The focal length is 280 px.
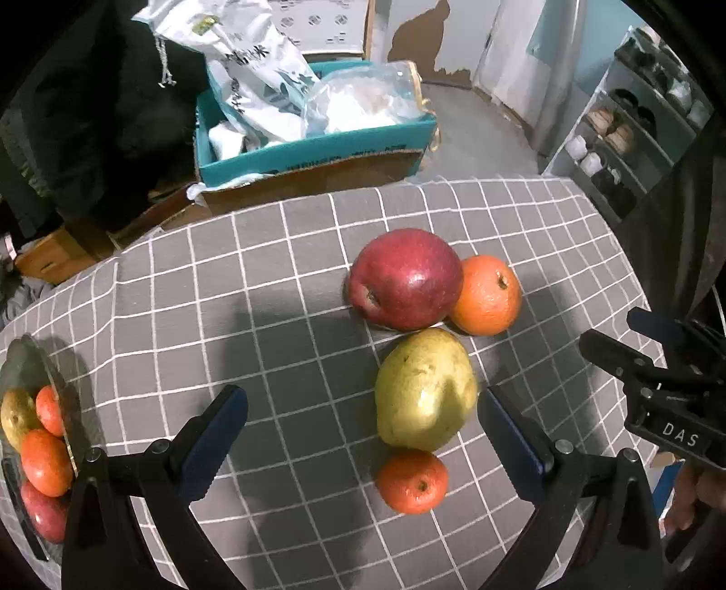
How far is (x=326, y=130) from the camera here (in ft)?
1.103

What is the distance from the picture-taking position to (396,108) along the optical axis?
343 millimetres

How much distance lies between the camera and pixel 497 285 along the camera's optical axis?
177mm

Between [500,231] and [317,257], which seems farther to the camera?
[500,231]

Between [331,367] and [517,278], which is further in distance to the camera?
[517,278]

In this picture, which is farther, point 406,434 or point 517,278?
point 517,278

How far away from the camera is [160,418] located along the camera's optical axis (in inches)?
5.76

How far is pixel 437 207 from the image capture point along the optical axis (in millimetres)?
237

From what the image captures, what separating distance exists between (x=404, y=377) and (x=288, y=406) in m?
0.086

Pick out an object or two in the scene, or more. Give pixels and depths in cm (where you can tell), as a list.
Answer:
- red apple (406,278): 15.5 cm
- glass plate (27,363)
- teal box (313,150): 31.6 cm
- shoe rack (635,132)
- dark coat (91,114)
- yellow-green pear (425,389): 13.9 cm

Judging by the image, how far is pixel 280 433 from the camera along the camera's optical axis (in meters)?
0.169

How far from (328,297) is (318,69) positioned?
50.2 centimetres

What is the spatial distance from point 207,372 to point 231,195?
0.839ft

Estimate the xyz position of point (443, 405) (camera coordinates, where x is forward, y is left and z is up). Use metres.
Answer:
(0.139, -0.044, -0.053)

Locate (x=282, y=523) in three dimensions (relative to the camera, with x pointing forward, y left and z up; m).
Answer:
(0.141, 0.053, -0.147)

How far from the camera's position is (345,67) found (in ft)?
1.361

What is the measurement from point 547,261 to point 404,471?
0.259 meters

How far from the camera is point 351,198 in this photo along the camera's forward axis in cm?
21.9
